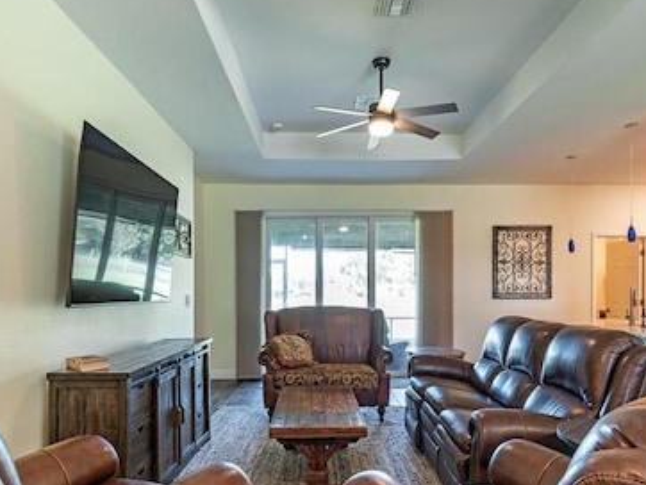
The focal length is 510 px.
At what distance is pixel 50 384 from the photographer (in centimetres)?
246

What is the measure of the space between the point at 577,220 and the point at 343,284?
10.8ft

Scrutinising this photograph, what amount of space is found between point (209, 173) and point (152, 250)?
9.85ft

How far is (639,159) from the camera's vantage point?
223 inches

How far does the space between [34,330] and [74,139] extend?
108 cm

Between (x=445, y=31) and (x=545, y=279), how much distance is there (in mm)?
4395

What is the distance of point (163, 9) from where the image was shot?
2699 mm

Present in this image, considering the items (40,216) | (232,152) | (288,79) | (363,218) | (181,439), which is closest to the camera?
(40,216)

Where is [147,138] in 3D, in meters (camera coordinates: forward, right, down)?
(3.97, -1.34, -0.78)

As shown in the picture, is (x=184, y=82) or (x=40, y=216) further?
(x=184, y=82)

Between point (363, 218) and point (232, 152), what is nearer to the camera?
point (232, 152)

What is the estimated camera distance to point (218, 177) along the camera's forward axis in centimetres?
650

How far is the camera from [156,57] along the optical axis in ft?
10.6

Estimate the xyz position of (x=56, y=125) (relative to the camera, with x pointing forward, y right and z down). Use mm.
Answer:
(2671, -1362, -584)

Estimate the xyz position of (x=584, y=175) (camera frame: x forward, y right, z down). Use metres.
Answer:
(6.43, 3.28, -0.81)

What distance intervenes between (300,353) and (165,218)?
6.48ft

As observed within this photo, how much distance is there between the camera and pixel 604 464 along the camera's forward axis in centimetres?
77

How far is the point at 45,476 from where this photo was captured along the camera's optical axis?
1634mm

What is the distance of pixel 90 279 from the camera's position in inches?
104

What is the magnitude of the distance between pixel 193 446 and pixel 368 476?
246cm

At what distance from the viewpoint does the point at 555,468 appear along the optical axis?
63.9 inches

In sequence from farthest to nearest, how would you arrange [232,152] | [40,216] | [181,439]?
[232,152]
[181,439]
[40,216]

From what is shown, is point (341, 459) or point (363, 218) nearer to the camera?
point (341, 459)
